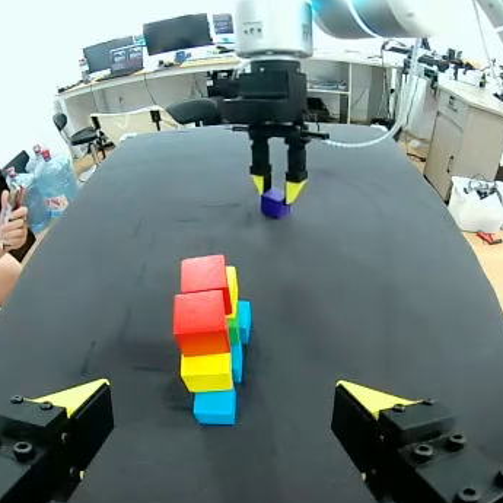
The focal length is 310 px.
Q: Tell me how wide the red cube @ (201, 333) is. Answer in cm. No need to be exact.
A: 3 cm.
